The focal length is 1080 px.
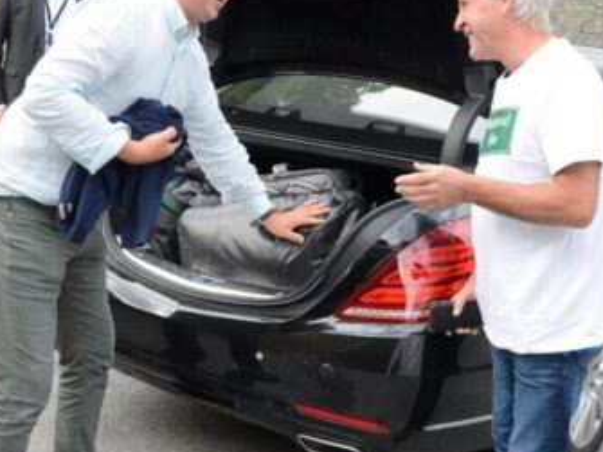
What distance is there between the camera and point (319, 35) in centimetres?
446

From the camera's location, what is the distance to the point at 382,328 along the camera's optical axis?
10.9 ft

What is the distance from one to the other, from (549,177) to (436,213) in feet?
2.85

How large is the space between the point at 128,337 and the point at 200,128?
87 centimetres

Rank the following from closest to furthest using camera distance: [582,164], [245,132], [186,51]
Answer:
1. [582,164]
2. [186,51]
3. [245,132]

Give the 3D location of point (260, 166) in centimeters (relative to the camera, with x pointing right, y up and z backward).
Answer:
(-19, 27, -485)

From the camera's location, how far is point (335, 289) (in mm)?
3390

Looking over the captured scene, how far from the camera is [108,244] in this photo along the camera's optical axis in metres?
4.07

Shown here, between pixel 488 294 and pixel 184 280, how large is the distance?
4.46 ft

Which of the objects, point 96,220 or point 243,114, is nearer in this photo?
point 96,220

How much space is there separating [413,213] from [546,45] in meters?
0.95

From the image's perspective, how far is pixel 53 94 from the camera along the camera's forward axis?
2.71 meters

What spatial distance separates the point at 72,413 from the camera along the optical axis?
3414 mm

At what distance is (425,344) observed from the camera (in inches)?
131

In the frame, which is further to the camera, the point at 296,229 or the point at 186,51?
the point at 296,229

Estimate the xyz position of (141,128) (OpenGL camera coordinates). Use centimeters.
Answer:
(-43, 26, -286)

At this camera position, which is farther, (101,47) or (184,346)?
(184,346)

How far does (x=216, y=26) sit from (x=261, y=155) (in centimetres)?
61

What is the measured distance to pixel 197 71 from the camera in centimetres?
318

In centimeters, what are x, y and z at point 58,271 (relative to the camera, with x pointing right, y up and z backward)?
(-68, -13, -300)

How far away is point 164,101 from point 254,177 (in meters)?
0.59

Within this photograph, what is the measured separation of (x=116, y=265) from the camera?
397cm

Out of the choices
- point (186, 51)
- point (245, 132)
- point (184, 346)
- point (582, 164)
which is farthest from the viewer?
point (245, 132)
